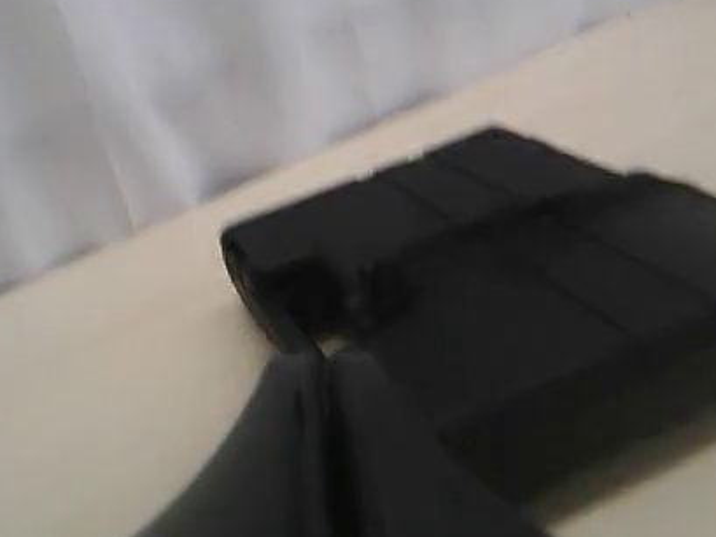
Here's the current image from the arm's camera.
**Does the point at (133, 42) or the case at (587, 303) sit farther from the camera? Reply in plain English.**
The point at (133, 42), I'd say.

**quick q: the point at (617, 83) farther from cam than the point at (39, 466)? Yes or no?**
Yes.

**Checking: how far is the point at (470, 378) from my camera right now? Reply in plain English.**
The depth is 34.9 centimeters.

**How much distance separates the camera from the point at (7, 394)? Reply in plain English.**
The depth is 53.2 centimeters.

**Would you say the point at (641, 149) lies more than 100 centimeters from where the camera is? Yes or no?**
No.

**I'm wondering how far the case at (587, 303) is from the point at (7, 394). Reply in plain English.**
~35.8 centimeters

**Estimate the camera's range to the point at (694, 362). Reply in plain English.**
Around 35.6 centimeters.

